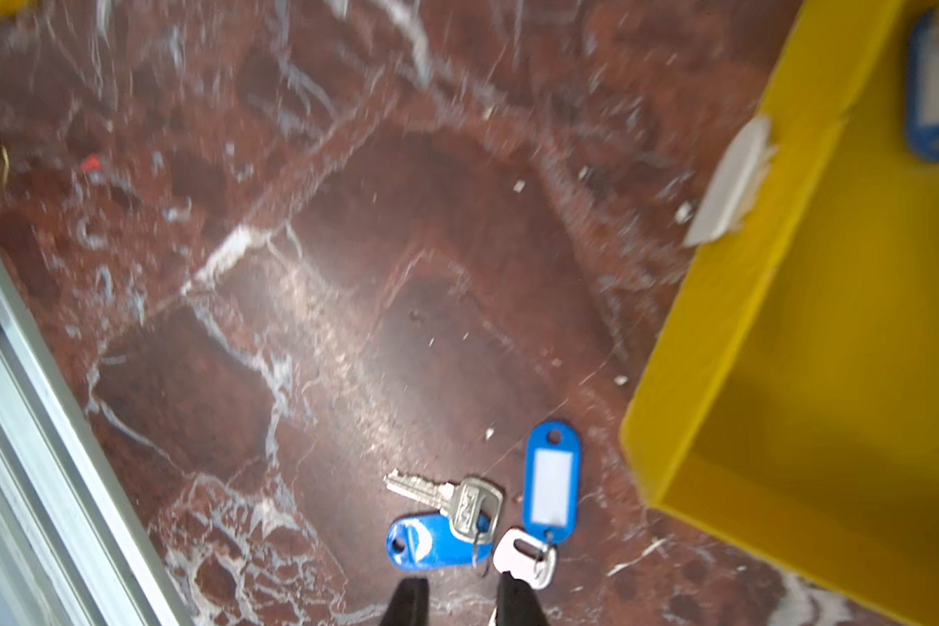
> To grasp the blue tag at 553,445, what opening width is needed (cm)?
2.2 cm
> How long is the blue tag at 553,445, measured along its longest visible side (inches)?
1.9 in
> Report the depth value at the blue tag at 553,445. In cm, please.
19.9 cm
